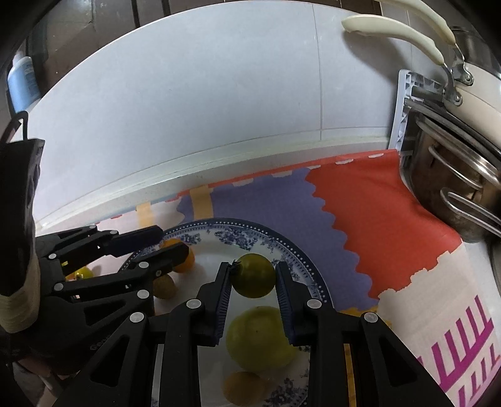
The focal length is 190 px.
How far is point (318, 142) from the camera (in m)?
0.24
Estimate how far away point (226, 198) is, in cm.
23.7
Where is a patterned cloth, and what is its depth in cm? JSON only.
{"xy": [375, 213], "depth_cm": 19.6}
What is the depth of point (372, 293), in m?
0.14
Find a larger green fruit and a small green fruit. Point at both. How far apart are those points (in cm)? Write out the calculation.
Larger green fruit: pixel (260, 338), depth ~ 9.4 cm
Small green fruit: pixel (255, 275), depth ~ 10.6 cm
Gap across the image ~ 3.6 cm
Depth gap = 10.6 - 9.4 = 1.2 cm
Total distance = sqrt(gap across the image**2 + depth gap**2) = sqrt(3.6**2 + 1.2**2) = 3.8 cm
